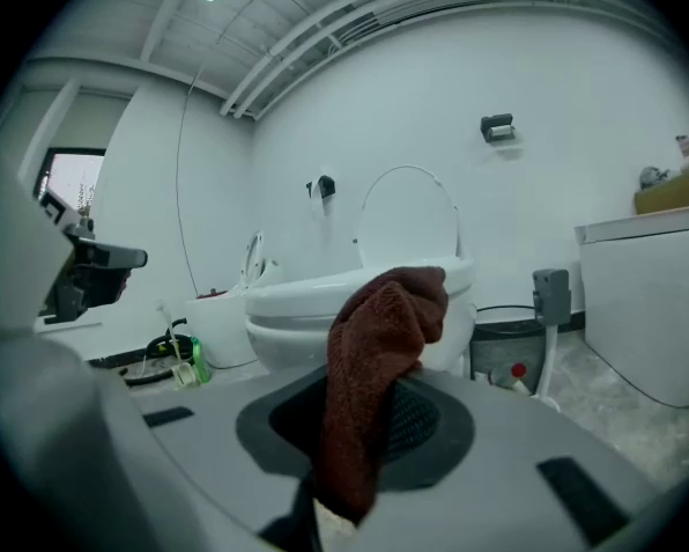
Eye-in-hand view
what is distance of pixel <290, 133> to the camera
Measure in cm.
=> 137.7 centimetres
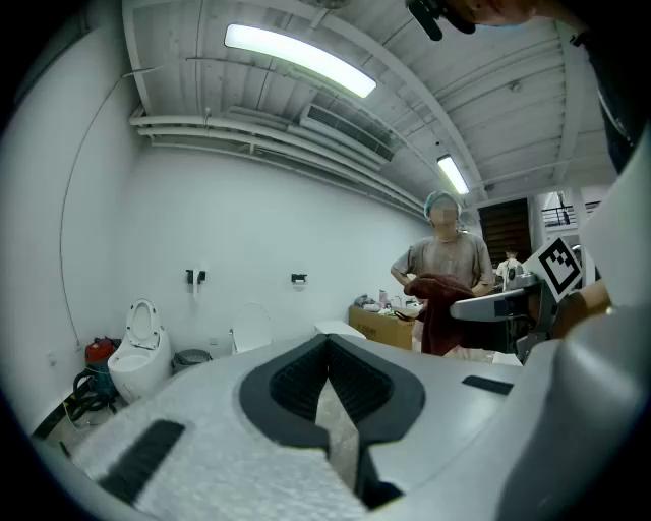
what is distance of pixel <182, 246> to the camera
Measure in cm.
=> 125.1 centimetres
